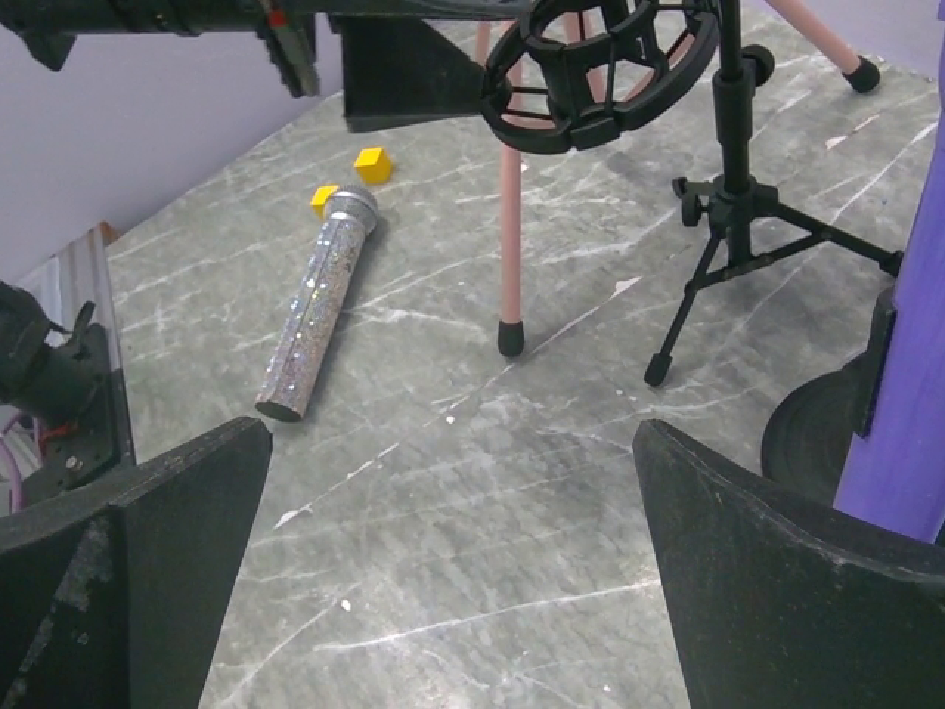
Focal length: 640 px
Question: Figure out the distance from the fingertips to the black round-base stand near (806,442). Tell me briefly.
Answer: The separation between the fingertips and the black round-base stand near (806,442) measures 285 mm.

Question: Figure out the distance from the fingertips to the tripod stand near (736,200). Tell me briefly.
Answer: The separation between the fingertips and the tripod stand near (736,200) measures 300 mm.

